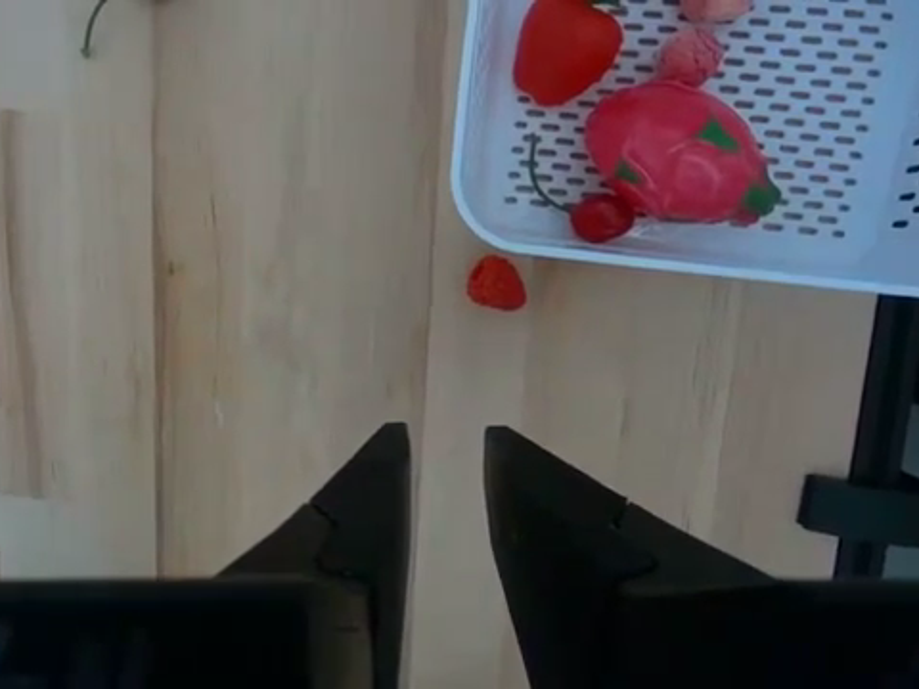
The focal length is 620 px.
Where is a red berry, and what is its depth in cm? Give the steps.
Location: (604, 217)
Opposite edges: (571, 218), (634, 218)
Size in the image = 634 − 571 = 63 px
Real size ≈ 2.6 cm
Distance from the camera = focal length × real size / size in the image = 620 × 2.6 / 63 = 25.6 cm
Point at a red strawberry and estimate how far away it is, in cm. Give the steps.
Location: (496, 288)
Opposite edges: (469, 276), (523, 288)
Size in the image = √((523 − 469)² + (288 − 276)²) = 55 px
Real size ≈ 2.5 cm
Distance from the camera = focal length × real size / size in the image = 620 × 2.5 / 55 = 28.2 cm
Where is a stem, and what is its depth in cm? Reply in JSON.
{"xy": [89, 48], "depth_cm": 29.7}
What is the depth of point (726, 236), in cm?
27.4
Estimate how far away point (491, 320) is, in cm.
29.4
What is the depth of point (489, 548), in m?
0.311
